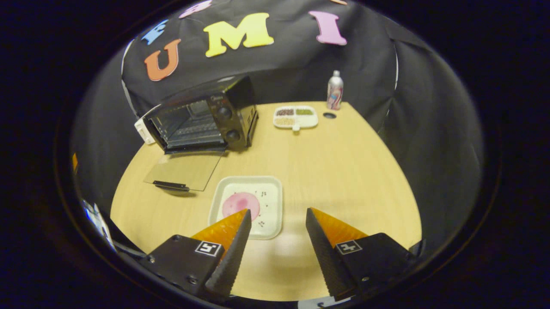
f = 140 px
camera depth of the black electric oven seen at [202, 117] ... 50.6 cm
depth of pixel [334, 204] ... 24.3 cm
the white divided dish seen at [296, 116] vs pixel [210, 218] closest ... pixel [210, 218]
the spray can seen at [335, 90] vs the table seen at [344, 172] farther ... the spray can
